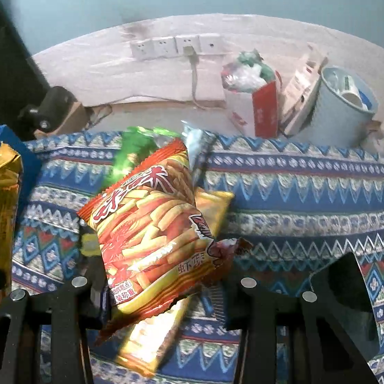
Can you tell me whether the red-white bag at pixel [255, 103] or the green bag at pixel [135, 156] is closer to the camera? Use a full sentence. Comparing the red-white bag at pixel [255, 103] and the green bag at pixel [135, 156], the smaller distance from the camera belongs to the green bag.
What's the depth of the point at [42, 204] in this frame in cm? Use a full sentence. The estimated depth of the point at [42, 204] from the camera is 26.0cm.
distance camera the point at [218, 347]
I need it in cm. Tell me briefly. The camera is separated from the point at [218, 347] by 18.5cm.
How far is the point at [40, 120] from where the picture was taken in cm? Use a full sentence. From the look of it, the point at [40, 120] is 71.6cm from the camera.
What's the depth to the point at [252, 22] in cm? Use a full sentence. The point at [252, 22] has a depth from the camera of 52.1cm.
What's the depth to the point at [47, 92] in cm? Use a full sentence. From the viewpoint of this photo, the point at [47, 92] is 77.2cm away.
